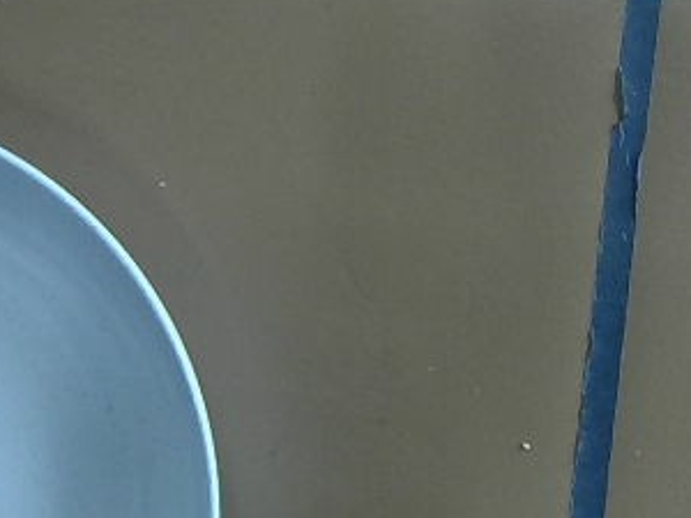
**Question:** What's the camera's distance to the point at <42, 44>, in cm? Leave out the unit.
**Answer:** 33

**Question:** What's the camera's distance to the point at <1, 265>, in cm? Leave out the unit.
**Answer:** 32

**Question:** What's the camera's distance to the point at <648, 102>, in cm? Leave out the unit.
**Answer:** 30

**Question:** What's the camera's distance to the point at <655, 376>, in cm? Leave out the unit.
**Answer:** 30

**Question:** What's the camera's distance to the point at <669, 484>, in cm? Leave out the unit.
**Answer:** 30

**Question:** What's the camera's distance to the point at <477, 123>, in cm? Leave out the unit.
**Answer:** 31

